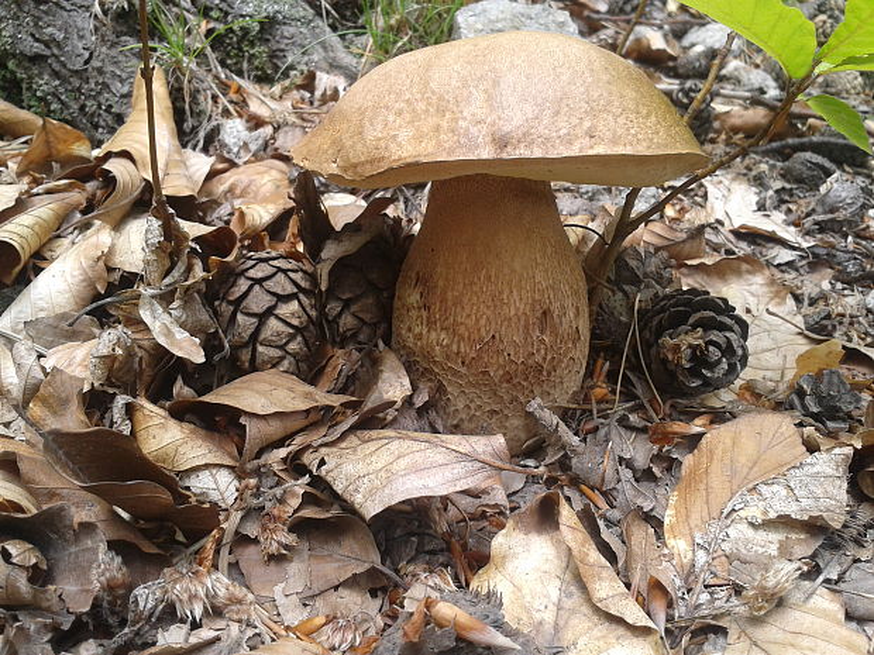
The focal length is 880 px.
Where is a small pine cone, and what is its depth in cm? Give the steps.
Pixel: (271, 313)
Opposite edges: (262, 252), (279, 369)
Span in the image = sqrt((279 - 262)^2 + (369 - 252)^2) = 118 px
Actual span ≈ 4.1 cm
Distance = focal length * actual span / span in the image = 880 * 4.1 / 118 = 30.6 cm
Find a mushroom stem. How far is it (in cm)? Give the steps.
Pixel: (492, 304)
Opposite edges: (487, 175), (512, 451)
Span in the image = sqrt((512 - 487)^2 + (451 - 175)^2) = 277 px
Actual span ≈ 9.6 cm
Distance = focal length * actual span / span in the image = 880 * 9.6 / 277 = 30.5 cm
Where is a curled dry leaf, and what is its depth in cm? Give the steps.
Pixel: (405, 465)
Opposite edges: (312, 471), (509, 458)
Span in the image = sqrt((509 - 312)^2 + (471 - 458)^2) = 197 px
Actual span ≈ 6.0 cm
Distance = focal length * actual span / span in the image = 880 * 6.0 / 197 = 26.8 cm
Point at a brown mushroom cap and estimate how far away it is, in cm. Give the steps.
Pixel: (503, 117)
Opposite edges: (292, 151), (678, 117)
Span in the image = sqrt((678 - 292)^2 + (151 - 117)^2) = 387 px
Actual span ≈ 11.2 cm
Distance = focal length * actual span / span in the image = 880 * 11.2 / 387 = 25.5 cm
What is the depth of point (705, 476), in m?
0.283
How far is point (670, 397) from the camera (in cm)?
33.7
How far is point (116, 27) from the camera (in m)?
0.421
